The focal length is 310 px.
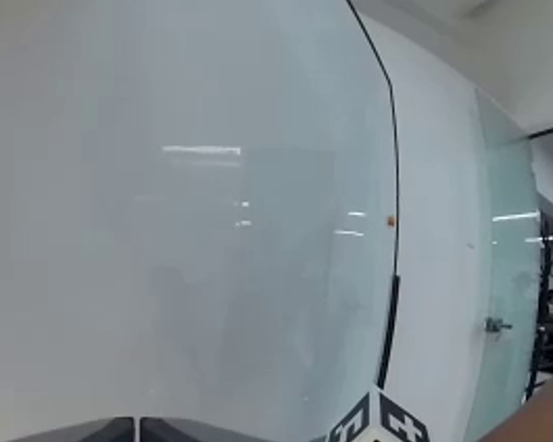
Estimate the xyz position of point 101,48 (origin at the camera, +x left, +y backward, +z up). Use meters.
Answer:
(0.093, -0.156, 0.106)

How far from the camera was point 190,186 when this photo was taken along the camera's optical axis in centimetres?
22.4

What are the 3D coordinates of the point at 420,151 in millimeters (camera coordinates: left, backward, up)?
(-730, -1666, 350)

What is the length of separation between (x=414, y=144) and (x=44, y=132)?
5.744 feet

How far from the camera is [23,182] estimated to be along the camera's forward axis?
11.6 cm

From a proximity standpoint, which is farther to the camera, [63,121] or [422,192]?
[422,192]

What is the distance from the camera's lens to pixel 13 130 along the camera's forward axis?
0.11 metres

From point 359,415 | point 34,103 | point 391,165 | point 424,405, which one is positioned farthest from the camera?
point 424,405

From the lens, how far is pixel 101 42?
156 millimetres

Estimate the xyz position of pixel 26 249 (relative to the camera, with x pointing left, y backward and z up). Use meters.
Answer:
(0.115, -0.115, -0.011)

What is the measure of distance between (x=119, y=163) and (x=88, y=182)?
0.082ft

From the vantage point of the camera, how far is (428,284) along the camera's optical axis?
153.4 centimetres

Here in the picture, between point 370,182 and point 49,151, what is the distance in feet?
2.15

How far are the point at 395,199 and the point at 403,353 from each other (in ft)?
2.59

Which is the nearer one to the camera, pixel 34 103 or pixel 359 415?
pixel 34 103

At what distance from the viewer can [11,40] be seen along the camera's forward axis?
10.8 cm

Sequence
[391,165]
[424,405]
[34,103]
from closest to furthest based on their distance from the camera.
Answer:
[34,103]
[391,165]
[424,405]

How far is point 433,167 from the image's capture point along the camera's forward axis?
170.0 cm

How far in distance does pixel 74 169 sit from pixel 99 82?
56mm

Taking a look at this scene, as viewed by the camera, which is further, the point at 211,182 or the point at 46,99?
the point at 211,182

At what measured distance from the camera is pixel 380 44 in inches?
68.31

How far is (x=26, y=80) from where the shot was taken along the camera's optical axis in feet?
0.38

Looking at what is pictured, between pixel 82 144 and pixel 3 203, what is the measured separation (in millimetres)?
55
